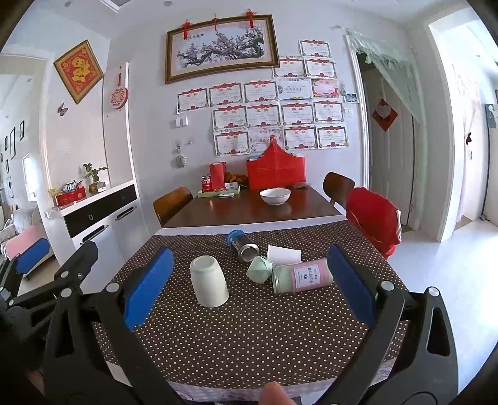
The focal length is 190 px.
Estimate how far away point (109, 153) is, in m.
1.564
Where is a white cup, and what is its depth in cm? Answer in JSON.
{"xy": [284, 254], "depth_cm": 47.1}
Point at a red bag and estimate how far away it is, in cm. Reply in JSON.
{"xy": [275, 169], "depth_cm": 134.7}
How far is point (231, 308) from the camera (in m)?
0.373
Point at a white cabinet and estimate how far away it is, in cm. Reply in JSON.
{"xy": [93, 214], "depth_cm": 103.3}
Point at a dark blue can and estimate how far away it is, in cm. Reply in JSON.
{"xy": [242, 243], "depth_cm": 53.9}
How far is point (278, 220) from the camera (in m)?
0.818
